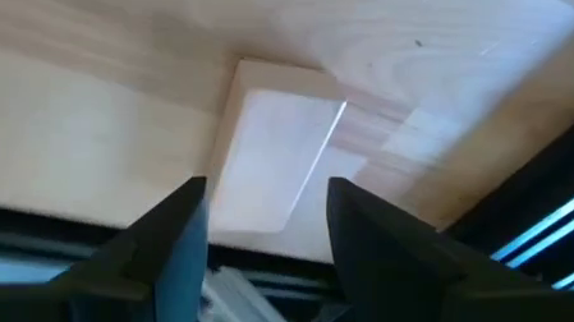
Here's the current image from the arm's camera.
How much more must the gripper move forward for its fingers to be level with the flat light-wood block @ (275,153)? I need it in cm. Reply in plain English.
The remaining forward travel before the fingers are even with the flat light-wood block @ (275,153) is 2.2 centimeters.
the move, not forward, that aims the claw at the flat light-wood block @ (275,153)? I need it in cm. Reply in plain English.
You point straight at the flat light-wood block @ (275,153) after moving 0.3 centimeters to the right and 0.0 centimeters up.
